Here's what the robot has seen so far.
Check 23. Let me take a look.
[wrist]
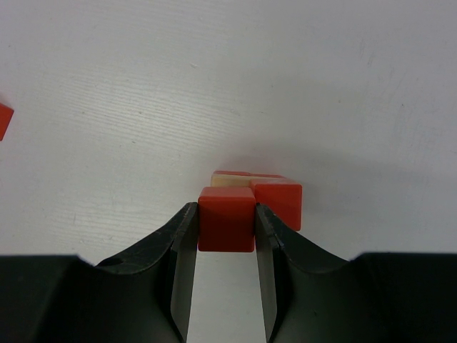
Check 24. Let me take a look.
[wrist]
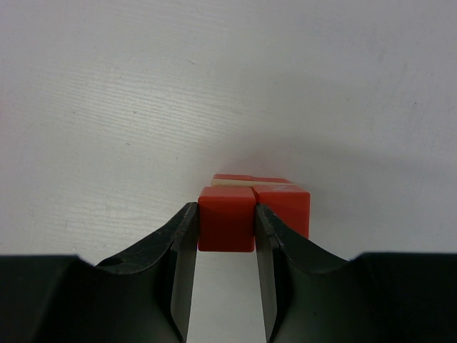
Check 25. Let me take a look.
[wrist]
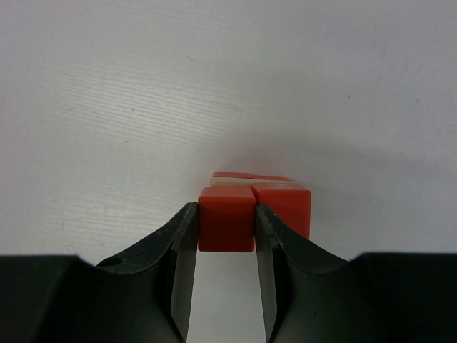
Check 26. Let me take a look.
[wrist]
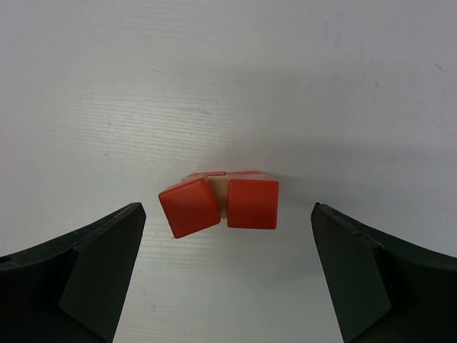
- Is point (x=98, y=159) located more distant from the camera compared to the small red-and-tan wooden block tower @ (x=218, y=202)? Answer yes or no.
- yes
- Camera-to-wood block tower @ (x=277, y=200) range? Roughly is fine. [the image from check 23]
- 17 cm
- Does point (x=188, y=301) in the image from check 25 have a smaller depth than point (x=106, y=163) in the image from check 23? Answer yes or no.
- yes
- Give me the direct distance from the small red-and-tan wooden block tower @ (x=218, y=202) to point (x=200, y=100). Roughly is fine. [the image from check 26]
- 10 cm
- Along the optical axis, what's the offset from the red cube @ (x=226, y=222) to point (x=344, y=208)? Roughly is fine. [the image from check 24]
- 9 cm
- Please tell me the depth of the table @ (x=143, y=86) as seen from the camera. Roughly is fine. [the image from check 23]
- 23 cm
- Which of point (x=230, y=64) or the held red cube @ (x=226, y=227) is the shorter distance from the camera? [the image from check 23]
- the held red cube @ (x=226, y=227)
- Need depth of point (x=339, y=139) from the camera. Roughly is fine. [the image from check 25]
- 22 cm
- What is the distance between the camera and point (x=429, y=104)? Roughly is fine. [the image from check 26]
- 23 cm
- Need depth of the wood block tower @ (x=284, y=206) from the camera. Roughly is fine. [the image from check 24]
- 15 cm
